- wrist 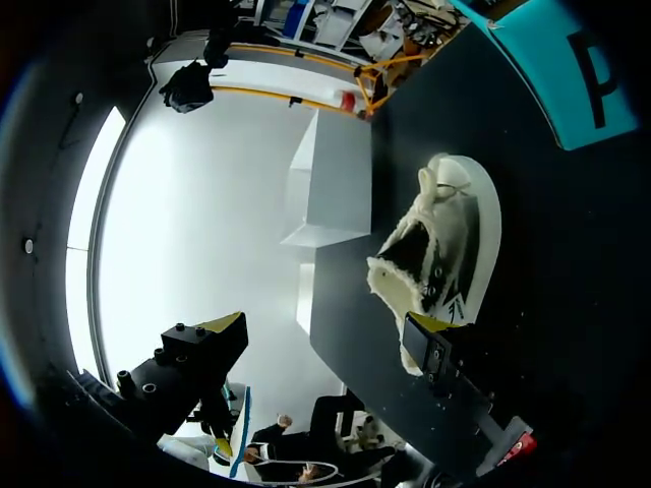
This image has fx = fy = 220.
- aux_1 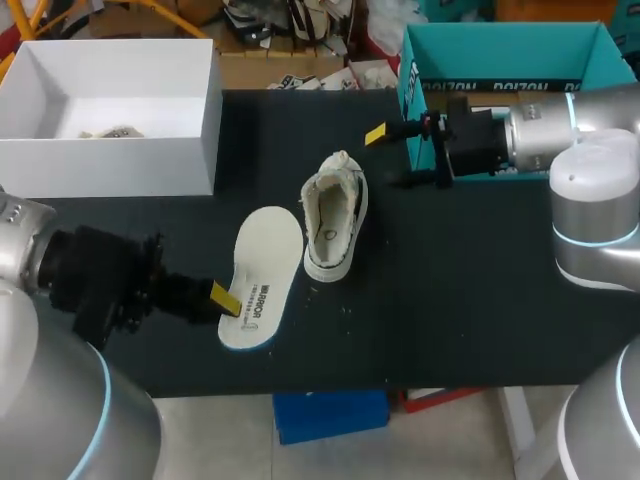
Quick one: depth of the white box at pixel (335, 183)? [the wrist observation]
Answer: 0.426 m.
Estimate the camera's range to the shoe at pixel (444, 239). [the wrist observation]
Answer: 0.173 m.
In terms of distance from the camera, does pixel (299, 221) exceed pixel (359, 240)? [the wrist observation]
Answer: Yes.
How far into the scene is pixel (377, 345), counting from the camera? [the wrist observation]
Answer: 0.360 m.
